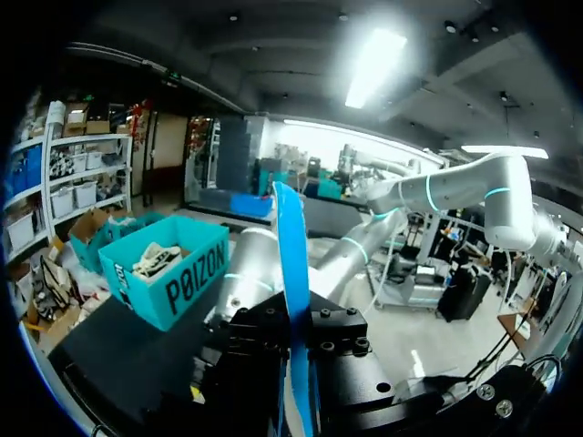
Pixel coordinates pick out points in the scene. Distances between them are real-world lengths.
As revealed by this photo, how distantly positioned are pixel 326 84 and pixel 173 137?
3526 millimetres

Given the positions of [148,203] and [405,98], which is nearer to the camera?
[405,98]

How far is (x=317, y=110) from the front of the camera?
4227 millimetres

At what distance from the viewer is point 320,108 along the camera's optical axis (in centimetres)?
418.6

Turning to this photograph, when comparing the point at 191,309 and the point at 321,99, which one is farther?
the point at 321,99

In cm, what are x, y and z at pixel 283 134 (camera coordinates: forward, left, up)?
(473.5, 33.6, 237.3)

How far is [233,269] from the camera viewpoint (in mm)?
335

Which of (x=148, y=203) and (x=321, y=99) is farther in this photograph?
(x=321, y=99)

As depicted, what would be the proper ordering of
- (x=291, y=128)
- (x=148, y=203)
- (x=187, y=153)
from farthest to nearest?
(x=291, y=128) > (x=187, y=153) > (x=148, y=203)

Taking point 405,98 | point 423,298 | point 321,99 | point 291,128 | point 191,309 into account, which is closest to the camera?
point 191,309

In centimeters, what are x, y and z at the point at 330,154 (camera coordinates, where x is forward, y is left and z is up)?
(461.5, -85.6, 175.2)

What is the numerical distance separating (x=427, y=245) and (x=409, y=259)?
0.28 metres

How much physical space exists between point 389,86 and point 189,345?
11.793 feet

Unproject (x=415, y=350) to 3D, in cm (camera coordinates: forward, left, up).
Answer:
(110.9, -99.2, -105.3)

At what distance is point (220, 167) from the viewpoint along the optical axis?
1.81 m

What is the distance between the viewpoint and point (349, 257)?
442 millimetres

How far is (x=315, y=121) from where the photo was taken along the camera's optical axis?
4.34 meters

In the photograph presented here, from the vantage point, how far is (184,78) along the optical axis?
2242mm

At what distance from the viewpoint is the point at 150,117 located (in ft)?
8.50

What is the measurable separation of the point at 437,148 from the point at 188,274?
536.7cm

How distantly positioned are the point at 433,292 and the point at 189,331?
2079 millimetres

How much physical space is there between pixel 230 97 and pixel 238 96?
17.0 centimetres

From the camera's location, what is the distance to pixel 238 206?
1.57 metres
